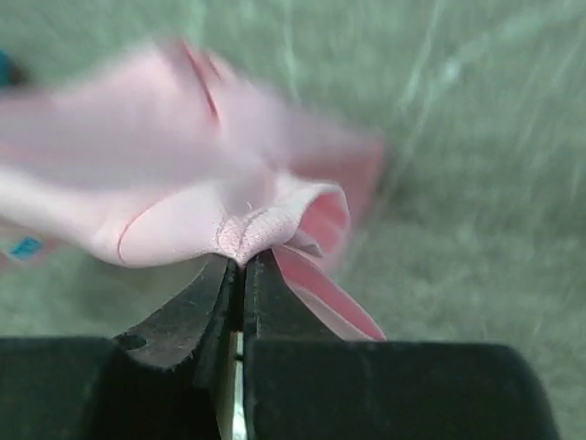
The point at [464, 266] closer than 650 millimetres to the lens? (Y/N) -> Y
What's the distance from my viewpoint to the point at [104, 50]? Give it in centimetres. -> 56.7 centimetres
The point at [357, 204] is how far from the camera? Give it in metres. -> 0.420 metres
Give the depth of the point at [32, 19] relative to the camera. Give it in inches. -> 24.6 inches
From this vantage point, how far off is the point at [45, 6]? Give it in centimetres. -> 62.2 centimetres
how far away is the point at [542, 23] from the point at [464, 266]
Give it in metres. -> 0.209 metres
